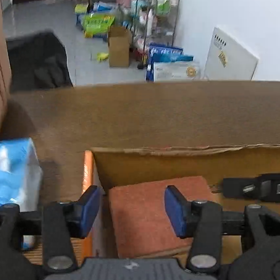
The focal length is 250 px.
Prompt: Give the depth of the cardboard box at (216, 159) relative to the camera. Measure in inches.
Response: 9.4

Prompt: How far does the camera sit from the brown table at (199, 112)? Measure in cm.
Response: 38.1

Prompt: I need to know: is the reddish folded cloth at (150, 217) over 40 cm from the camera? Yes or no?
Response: No

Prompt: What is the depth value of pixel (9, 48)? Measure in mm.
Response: 796

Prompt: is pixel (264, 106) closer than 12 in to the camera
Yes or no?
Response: No

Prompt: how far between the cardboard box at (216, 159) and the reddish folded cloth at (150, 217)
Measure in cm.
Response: 8.8

